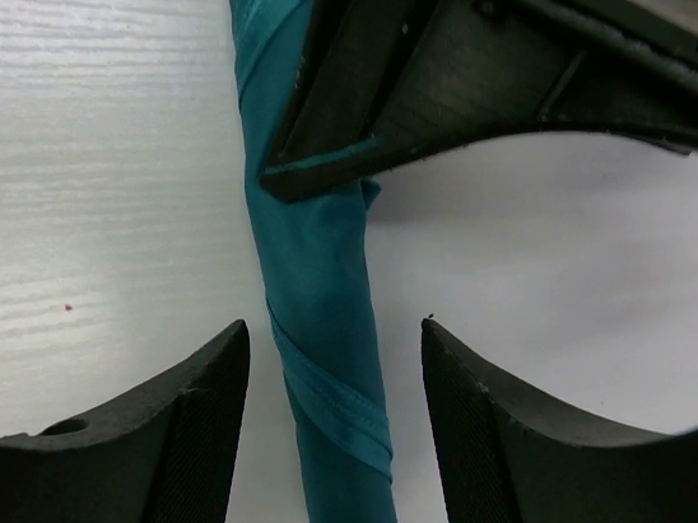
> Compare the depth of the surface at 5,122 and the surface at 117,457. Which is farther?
the surface at 5,122
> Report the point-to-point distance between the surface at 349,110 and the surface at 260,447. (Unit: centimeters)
12.7 cm
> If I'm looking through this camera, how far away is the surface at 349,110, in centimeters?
13.9 cm
